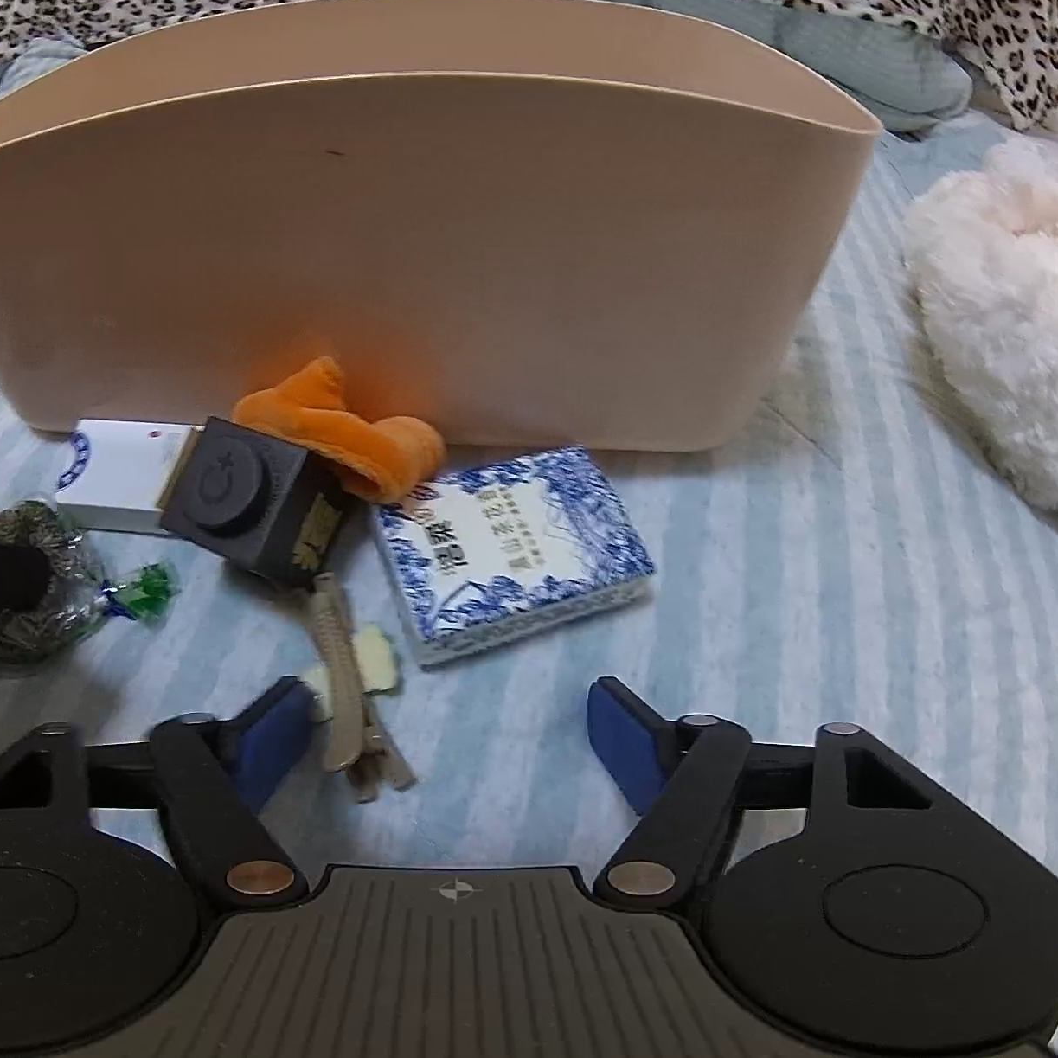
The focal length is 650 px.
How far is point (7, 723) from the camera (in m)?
0.149
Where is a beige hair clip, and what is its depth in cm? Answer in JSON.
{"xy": [347, 677], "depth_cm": 15.7}
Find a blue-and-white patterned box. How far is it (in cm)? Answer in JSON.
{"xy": [510, 541], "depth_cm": 16.1}
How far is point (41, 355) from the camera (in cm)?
16.6
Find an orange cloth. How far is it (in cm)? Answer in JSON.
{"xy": [347, 436], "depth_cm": 15.2}
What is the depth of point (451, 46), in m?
0.239
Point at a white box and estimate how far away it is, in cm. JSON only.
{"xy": [118, 472], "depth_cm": 18.0}
